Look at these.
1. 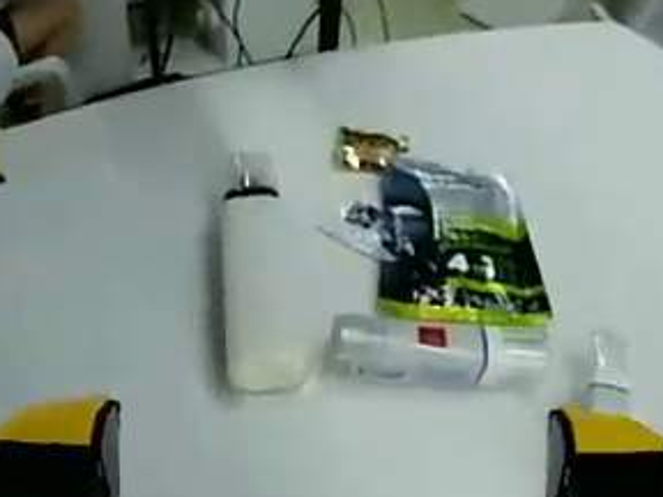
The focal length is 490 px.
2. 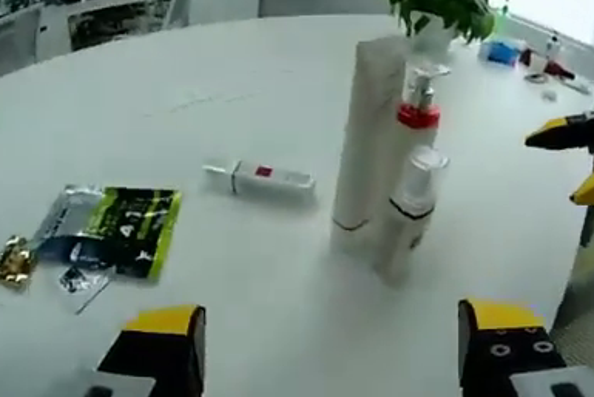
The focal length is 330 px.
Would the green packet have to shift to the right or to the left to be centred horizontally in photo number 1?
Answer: left
